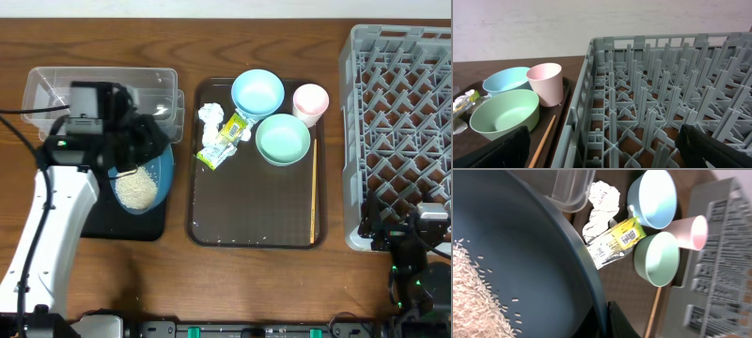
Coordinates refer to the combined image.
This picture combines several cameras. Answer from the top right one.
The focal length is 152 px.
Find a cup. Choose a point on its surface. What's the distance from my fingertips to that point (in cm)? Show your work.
Where the fingertips would meet: at (600, 139), depth ≈ 9.5 cm
Cup: at (546, 84), depth ≈ 30.8 cm
Ahead = object depth - fingertip depth = 30.8 - 9.5 = 21.3 cm
Right of the fingertips ≈ -11.0 cm
Down from the fingertips ≈ -3.3 cm
Distance = √(ahead² + right² + down²) = √(21.3² + (-11.0)² + (-3.3)²) = 24.2 cm
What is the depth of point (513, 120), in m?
0.318
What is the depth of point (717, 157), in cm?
6.5
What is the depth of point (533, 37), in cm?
57.6
